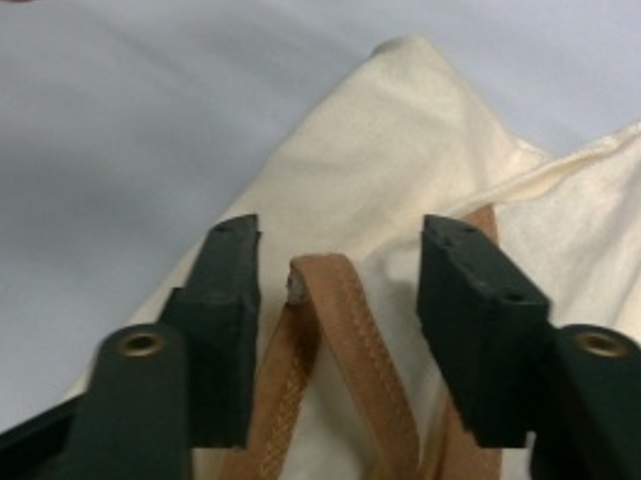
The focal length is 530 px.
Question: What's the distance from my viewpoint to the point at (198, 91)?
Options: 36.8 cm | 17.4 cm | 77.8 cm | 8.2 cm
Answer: 17.4 cm

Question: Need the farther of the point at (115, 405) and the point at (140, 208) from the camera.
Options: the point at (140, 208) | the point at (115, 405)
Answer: the point at (140, 208)

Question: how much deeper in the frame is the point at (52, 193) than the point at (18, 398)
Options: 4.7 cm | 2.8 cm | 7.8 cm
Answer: 2.8 cm

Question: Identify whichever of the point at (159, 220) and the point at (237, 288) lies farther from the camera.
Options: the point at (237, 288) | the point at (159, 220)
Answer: the point at (159, 220)

